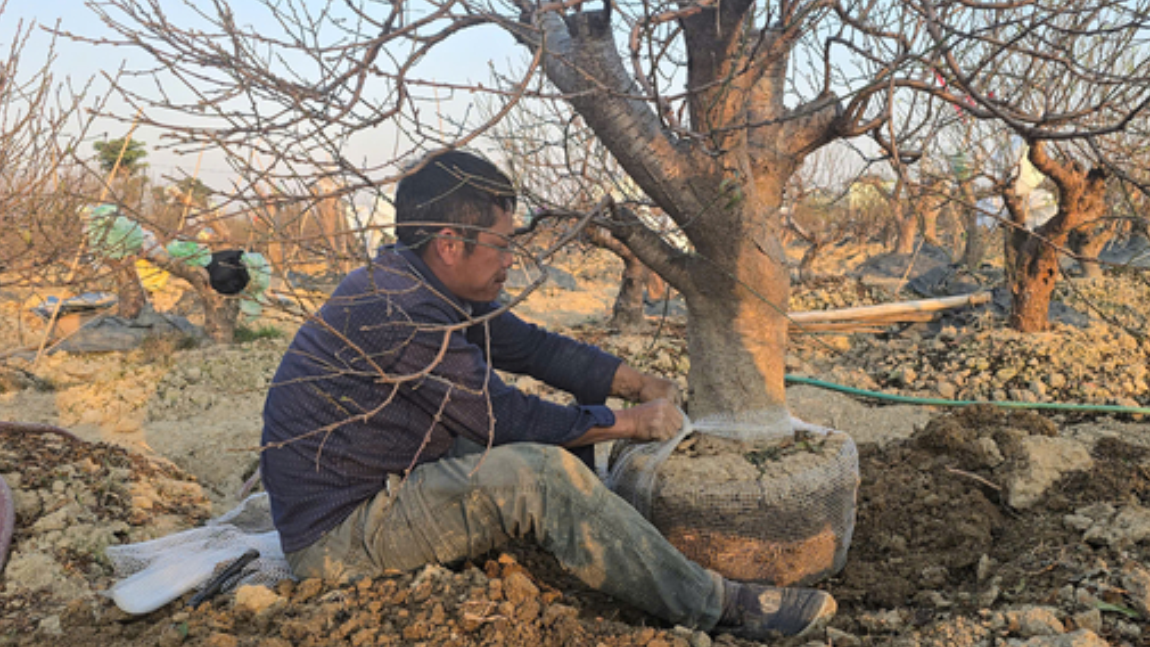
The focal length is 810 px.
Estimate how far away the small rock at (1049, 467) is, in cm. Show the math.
Opposite edges: (1005, 498), (1086, 445)
True span: about 36.9 cm
Span in pixels = sqrt((1086 - 1005)^2 + (498 - 445)^2) = 97 px
Distance = focal length * true span / span in pixels = 810 * 36.9 / 97 = 308.1 cm
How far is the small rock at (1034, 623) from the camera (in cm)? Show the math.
Opposite edges: (1008, 627), (1061, 622)
True span: about 12.2 cm
Span in pixels = sqrt((1061 - 1008)^2 + (627 - 622)^2) = 53 px
Distance = focal length * true span / span in pixels = 810 * 12.2 / 53 = 186.5 cm
